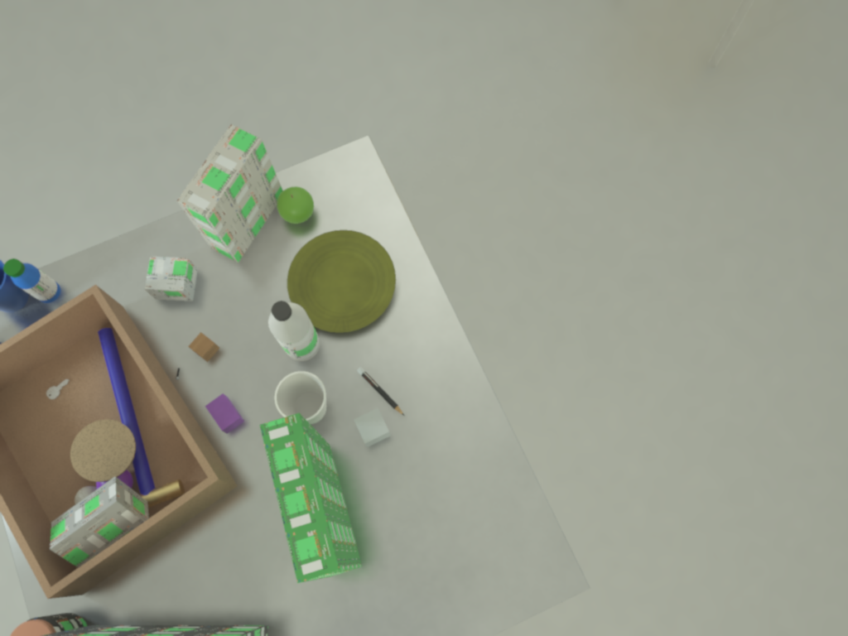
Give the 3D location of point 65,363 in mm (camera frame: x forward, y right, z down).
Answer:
(1377, -644, 83)

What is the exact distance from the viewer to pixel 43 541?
1.227 m

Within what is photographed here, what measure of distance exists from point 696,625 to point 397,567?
3.443ft

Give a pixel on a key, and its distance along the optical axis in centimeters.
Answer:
(56, 390), 135.9 centimeters

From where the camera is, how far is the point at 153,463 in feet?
4.336

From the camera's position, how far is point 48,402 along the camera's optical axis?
1.356 meters

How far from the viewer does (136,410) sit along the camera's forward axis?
4.428 feet

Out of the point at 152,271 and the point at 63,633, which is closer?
the point at 63,633

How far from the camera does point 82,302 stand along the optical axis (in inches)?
50.93

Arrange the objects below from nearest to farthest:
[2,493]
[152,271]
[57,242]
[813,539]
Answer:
[2,493], [152,271], [813,539], [57,242]

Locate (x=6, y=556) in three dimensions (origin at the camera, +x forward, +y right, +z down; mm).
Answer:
(2004, -1092, 622)

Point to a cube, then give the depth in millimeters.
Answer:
(204, 347), 1350 millimeters

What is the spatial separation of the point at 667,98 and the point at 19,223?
200.6 centimetres

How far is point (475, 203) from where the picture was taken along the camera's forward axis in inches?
89.91

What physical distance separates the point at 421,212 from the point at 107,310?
1164 millimetres

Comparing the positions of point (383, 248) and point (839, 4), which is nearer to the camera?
point (383, 248)

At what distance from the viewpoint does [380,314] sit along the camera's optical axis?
54.15 inches

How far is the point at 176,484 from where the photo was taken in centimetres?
128.5

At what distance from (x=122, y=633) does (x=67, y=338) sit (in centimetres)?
52.2
